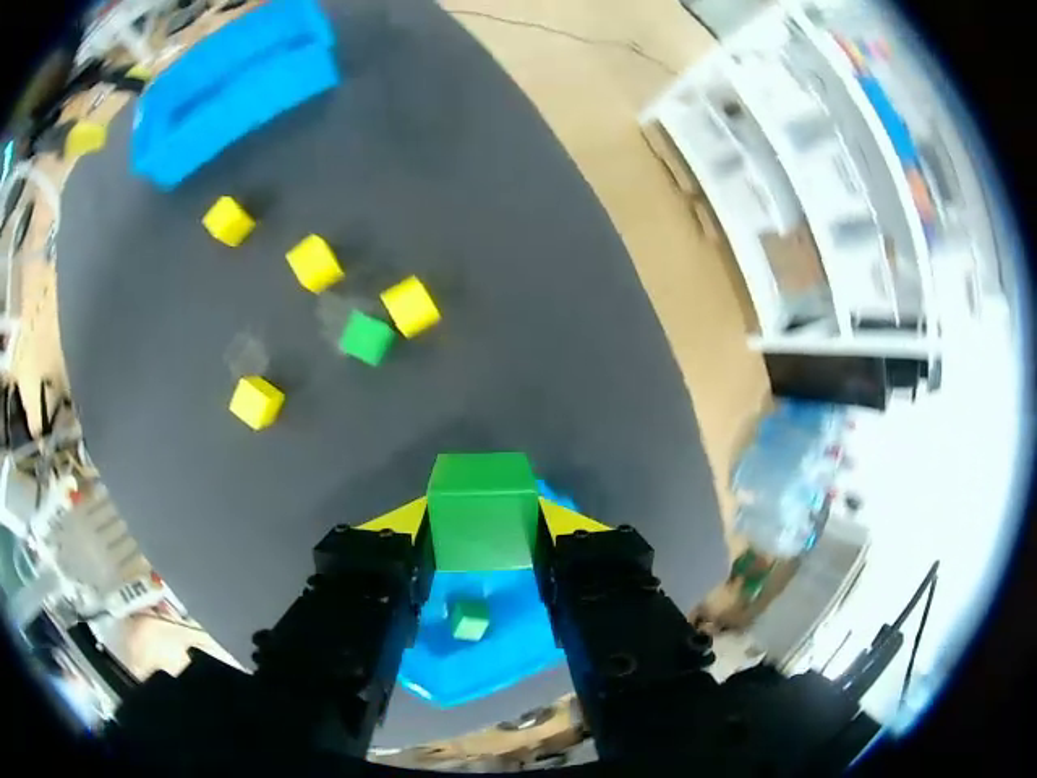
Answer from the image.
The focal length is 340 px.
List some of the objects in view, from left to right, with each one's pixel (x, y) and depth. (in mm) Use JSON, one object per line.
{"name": "yellow cube", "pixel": [226, 221], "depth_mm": 198}
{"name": "yellow cube", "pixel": [255, 401], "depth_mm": 216}
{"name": "yellow cube", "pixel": [313, 263], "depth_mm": 219}
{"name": "yellow cube", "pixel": [409, 303], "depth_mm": 235}
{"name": "blue plastic bin", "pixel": [519, 644], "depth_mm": 280}
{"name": "white shelf", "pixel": [763, 290], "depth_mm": 1028}

